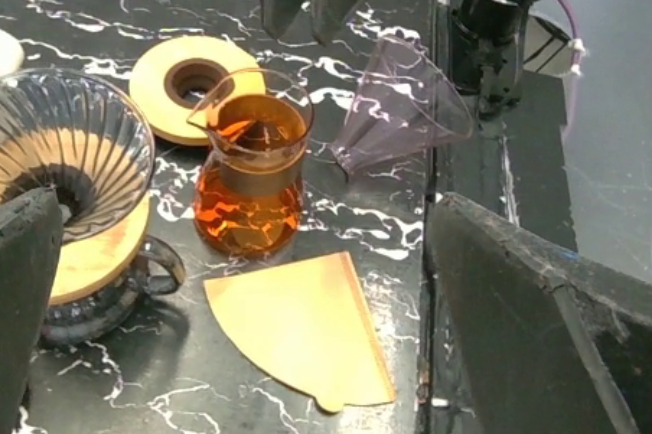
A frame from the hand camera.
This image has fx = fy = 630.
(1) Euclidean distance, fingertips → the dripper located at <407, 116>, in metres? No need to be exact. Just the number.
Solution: 0.45
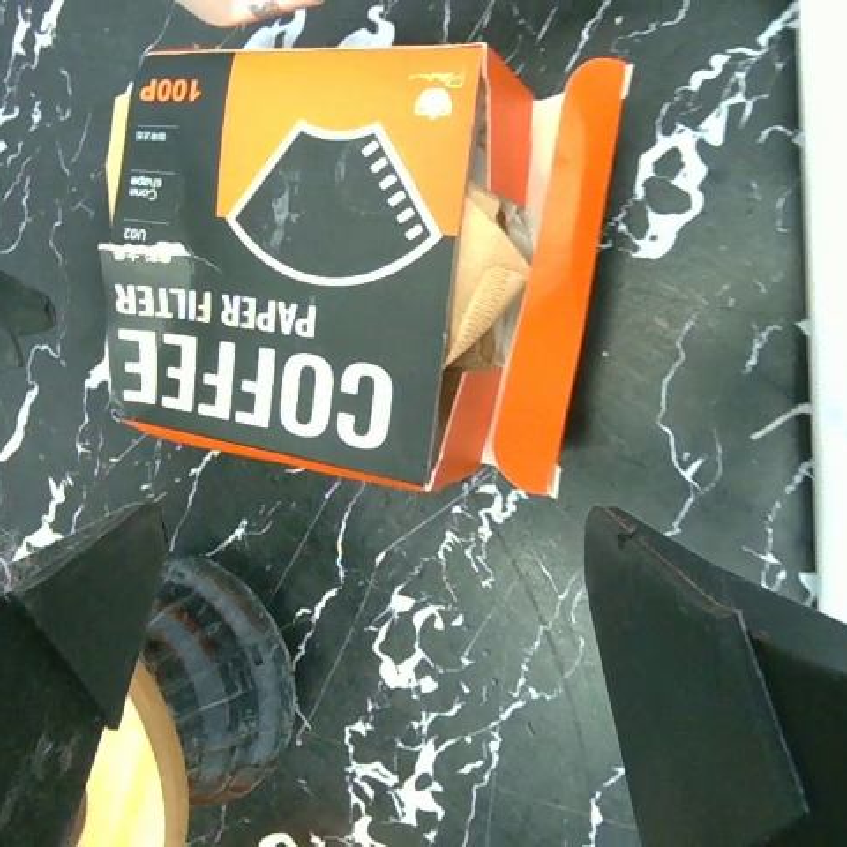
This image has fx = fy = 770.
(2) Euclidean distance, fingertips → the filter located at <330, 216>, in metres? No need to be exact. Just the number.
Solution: 0.13
